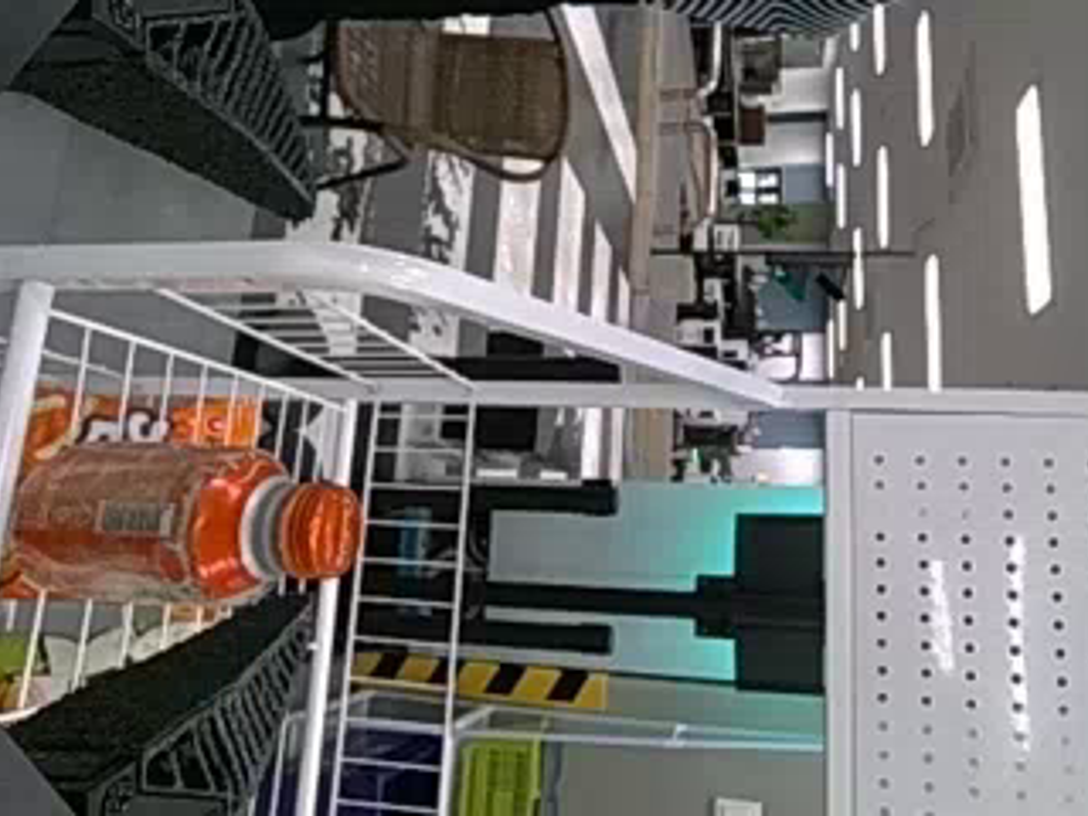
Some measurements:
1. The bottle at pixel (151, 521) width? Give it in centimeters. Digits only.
6.0
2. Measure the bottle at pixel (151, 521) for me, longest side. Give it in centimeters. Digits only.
13.3
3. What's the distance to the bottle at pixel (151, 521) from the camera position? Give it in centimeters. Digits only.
27.4
